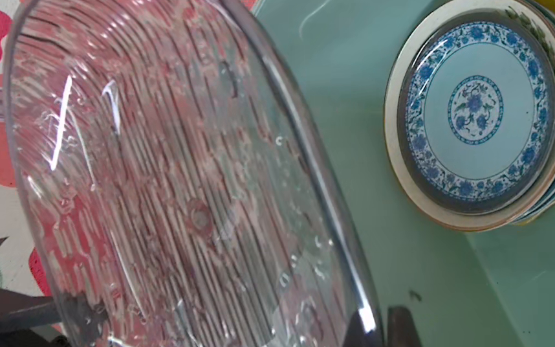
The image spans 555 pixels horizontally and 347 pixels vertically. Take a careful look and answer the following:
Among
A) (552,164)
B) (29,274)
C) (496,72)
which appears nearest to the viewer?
(552,164)

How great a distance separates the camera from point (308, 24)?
37.0cm

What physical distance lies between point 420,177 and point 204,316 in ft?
0.83

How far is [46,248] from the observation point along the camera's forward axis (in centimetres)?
20.3

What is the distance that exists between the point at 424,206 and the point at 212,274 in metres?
0.24

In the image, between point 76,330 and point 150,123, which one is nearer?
point 150,123

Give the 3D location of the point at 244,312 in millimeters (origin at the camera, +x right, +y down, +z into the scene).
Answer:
(-8, 39, 151)

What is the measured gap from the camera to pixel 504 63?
0.30 meters

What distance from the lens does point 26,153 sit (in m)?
0.19

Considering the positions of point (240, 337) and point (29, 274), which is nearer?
point (240, 337)

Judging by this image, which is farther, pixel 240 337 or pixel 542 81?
pixel 542 81

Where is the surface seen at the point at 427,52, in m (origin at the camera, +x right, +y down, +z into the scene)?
(0.134, -0.100, 0.362)

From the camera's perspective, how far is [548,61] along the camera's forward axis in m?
0.26

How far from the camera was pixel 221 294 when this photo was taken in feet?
0.51

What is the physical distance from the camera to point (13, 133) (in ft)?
0.64

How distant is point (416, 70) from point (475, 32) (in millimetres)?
65

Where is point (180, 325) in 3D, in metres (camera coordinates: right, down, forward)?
(-0.030, 0.046, 0.173)

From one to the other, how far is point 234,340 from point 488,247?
0.29 meters

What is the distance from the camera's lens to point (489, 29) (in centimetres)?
30.9

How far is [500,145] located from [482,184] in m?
0.03

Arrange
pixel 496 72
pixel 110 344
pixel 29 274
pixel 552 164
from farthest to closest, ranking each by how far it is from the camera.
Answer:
pixel 29 274, pixel 496 72, pixel 552 164, pixel 110 344

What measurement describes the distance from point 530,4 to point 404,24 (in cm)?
13.6

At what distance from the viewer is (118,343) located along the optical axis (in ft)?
0.64
